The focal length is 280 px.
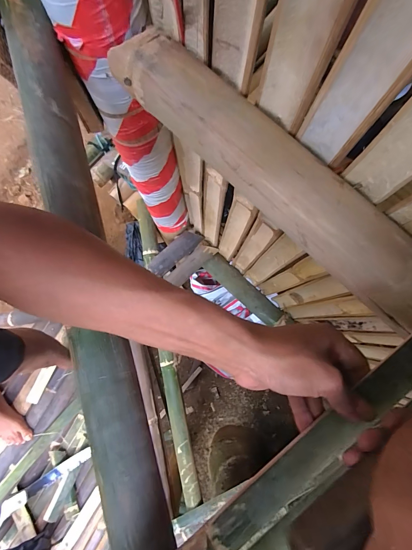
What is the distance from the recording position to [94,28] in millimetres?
319

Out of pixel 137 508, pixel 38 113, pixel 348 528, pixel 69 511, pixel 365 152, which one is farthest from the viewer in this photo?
pixel 69 511

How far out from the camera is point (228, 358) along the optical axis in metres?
0.218

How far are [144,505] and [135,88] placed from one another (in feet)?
1.368

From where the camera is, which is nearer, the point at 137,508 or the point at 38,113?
the point at 137,508

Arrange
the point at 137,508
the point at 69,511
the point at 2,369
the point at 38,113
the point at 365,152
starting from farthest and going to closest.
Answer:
the point at 69,511 → the point at 2,369 → the point at 38,113 → the point at 365,152 → the point at 137,508

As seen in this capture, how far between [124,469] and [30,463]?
881 mm

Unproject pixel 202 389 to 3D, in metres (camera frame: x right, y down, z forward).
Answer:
(-0.018, 0.633, 1.512)

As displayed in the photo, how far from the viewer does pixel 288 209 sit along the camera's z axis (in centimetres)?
28.9

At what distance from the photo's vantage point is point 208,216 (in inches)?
29.56

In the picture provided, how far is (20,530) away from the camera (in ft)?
2.639

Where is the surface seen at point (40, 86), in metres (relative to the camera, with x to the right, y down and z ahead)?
(-0.175, -0.198, 0.313)

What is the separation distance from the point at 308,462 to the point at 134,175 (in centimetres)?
57.9

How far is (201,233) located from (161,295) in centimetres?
71.0

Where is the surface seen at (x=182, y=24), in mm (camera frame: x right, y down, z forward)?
(-26, -270, 323)

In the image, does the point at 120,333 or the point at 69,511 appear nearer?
the point at 120,333

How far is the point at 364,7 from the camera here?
19.2 cm

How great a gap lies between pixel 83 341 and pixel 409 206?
0.329 meters

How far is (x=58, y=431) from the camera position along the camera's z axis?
0.867 meters

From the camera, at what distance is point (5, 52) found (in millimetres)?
367

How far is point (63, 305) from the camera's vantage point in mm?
208

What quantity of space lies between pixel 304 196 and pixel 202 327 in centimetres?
16.6

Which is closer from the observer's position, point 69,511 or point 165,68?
point 165,68
